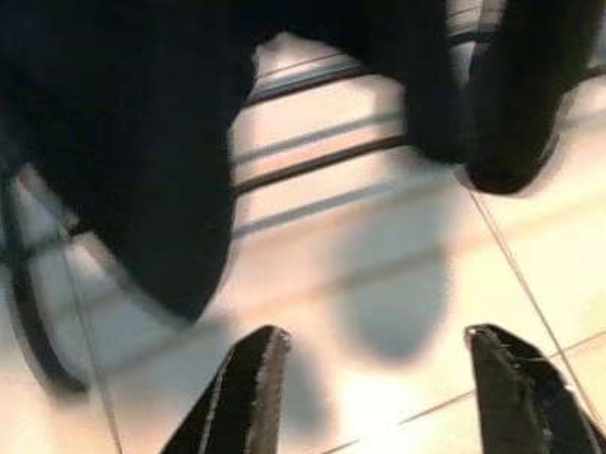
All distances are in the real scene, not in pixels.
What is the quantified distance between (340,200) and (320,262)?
0.093 meters

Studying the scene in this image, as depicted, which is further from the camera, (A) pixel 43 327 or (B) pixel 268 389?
(A) pixel 43 327

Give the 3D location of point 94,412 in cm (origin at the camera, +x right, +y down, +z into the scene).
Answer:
(-25.5, 22.8, 75.4)

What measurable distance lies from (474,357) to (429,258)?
0.719m

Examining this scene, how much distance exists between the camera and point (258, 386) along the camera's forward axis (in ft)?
0.282

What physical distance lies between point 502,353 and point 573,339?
74.5 centimetres

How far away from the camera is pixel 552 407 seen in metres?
0.079

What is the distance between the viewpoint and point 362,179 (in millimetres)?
856

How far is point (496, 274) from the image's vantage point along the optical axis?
0.796 m

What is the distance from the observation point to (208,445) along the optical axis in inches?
3.00

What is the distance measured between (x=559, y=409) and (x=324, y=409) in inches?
27.41

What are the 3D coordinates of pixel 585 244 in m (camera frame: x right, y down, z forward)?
(0.380, 0.023, 0.800)

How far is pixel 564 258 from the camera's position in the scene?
79.6 centimetres

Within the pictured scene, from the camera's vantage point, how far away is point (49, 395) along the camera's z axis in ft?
2.510

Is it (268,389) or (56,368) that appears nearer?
(268,389)

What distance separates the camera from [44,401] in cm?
76.2

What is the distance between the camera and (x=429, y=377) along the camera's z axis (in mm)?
752

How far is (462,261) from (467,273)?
0.018 m

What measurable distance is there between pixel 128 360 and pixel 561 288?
56.6cm

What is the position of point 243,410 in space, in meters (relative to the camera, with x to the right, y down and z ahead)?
(-0.008, 0.024, 0.081)
